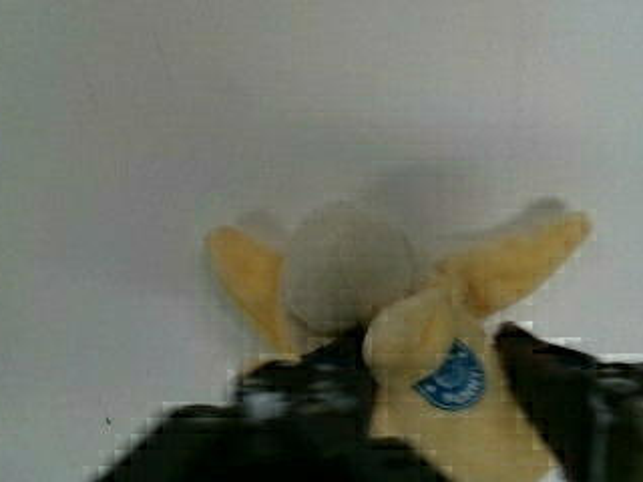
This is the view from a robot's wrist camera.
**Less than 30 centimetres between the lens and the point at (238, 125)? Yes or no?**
yes

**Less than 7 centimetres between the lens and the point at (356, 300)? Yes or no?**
no

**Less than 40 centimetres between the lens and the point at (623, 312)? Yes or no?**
yes

